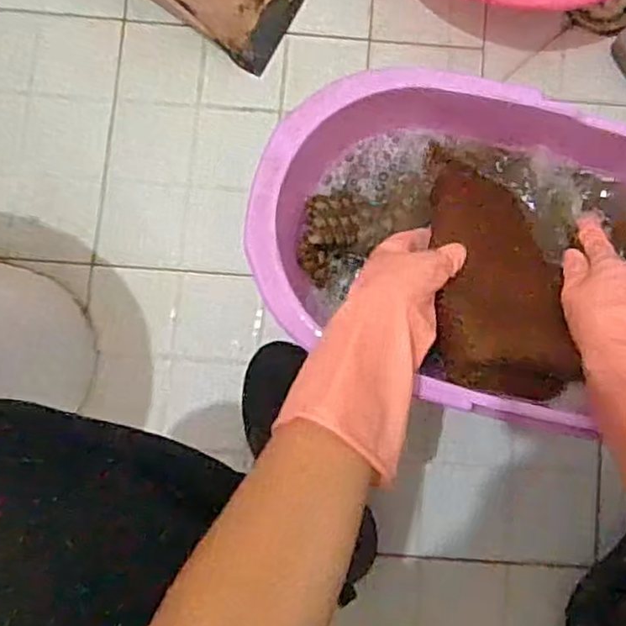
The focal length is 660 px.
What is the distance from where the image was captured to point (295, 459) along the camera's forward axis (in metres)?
0.400

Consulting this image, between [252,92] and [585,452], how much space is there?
60.4 cm

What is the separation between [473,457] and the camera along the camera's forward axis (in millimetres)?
773

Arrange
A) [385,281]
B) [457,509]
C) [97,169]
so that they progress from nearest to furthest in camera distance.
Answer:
[385,281], [457,509], [97,169]

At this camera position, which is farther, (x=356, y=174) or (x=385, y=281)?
(x=356, y=174)

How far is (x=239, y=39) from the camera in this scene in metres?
0.836

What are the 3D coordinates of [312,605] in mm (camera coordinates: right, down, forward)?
(4, 158, 375)

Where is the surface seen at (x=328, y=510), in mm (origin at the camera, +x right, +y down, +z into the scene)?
(13, 113, 395)

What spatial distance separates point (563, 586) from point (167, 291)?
0.592m

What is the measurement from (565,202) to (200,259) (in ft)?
1.498

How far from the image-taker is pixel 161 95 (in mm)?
864

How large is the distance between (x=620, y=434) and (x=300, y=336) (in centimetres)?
25.0

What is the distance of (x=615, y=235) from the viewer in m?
0.588

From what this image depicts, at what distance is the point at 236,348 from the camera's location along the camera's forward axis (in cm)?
83.9

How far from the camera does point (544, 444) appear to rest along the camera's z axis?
757mm

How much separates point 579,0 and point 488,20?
120 mm

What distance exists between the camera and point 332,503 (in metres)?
0.397

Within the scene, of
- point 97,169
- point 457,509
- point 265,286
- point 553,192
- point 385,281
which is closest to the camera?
point 385,281

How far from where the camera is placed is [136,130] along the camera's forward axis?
0.875 meters

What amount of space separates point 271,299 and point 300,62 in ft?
1.389

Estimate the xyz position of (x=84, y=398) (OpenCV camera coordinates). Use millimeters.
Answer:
(-257, 96, 841)

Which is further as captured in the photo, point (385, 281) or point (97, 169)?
point (97, 169)
